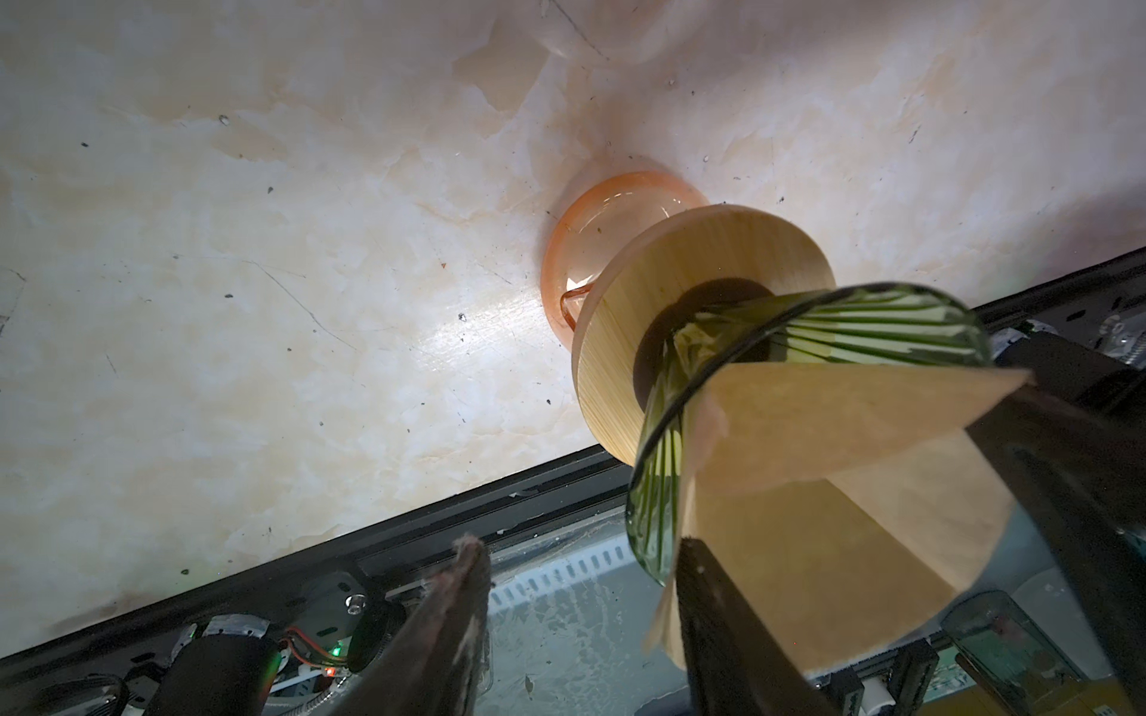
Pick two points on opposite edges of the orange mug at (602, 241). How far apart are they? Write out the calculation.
Actual size ≈ 9.4 cm
Edges: (543, 306), (667, 173)
Size in the image = √((667 − 543)² + (306 − 173)²) = 182 px
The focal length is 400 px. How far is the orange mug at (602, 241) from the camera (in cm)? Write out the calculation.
Depth = focal length × actual size ÷ size in the image = 400 × 9.4 ÷ 182 = 20.7 cm
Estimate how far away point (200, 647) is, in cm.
24.8
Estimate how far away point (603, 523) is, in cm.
31.9
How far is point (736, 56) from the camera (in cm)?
19.3
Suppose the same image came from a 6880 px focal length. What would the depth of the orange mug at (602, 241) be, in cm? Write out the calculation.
Depth = focal length × actual size ÷ size in the image = 6880 × 9.4 ÷ 182 = 355.3 cm
